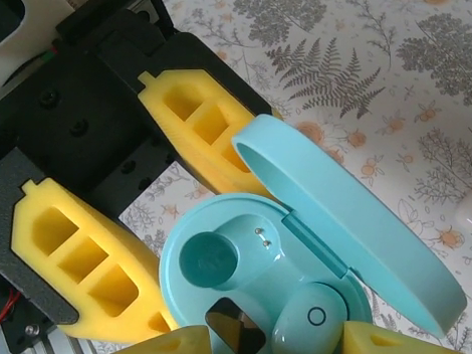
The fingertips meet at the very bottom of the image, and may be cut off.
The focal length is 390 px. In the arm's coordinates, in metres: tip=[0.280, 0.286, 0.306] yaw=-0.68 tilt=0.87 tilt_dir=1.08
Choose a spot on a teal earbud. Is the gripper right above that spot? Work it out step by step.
Teal earbud: at (306, 329)
Going straight down, the gripper lands at: (274, 342)
Gap right in the picture ≈ 0.009 m
Gap up in the picture ≈ 0.002 m
Picture right, in the arm's axes = (cos(yaw), sin(yaw)) = (cos(-0.68), sin(-0.68)) = (0.778, -0.629)
Picture up, in the arm's axes = (-sin(yaw), cos(yaw)) = (0.629, 0.778)
Move = gap right * picture right + gap up * picture up = 0.009 * (0.778, -0.629) + 0.002 * (0.629, 0.778) = (0.008, -0.004) m
New position = tip + move = (0.280, 0.286) + (0.008, -0.004) = (0.288, 0.282) m
Distance to move = sqrt(0.008^2 + (-0.004)^2) = 0.009 m
Lined up (within 0.02 m)? 0.009 < 0.02, so yes
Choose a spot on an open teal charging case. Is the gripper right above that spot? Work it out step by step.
Open teal charging case: at (247, 238)
Going straight down, the gripper lands at: (274, 342)
Gap right in the picture ≈ -0.007 m
Gap up in the picture ≈ 0.026 m
Picture right, in the arm's axes = (cos(yaw), sin(yaw)) = (cos(-0.68), sin(-0.68)) = (0.778, -0.629)
Picture up, in the arm's axes = (-sin(yaw), cos(yaw)) = (0.629, 0.778)
Move = gap right * picture right + gap up * picture up = -0.007 * (0.778, -0.629) + 0.026 * (0.629, 0.778) = (0.011, 0.025) m
New position = tip + move = (0.280, 0.286) + (0.011, 0.025) = (0.291, 0.311) m
Distance to move = sqrt(0.011^2 + 0.025^2) = 0.027 m
Lined up (within 0.02 m)? 0.027 >= 0.02, so no
